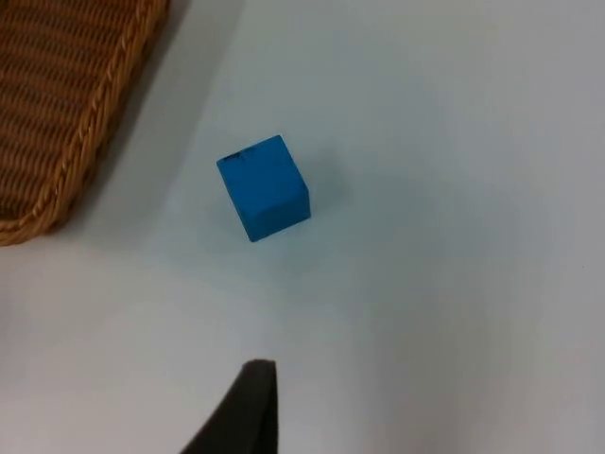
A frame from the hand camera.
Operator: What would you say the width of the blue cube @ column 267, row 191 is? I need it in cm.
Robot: 4.9 centimetres.
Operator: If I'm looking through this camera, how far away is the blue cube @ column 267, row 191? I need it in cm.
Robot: 38.9 centimetres.
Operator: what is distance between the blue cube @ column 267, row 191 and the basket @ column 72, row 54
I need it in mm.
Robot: 225 millimetres.
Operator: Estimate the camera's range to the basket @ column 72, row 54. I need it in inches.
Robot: 18.9 inches.
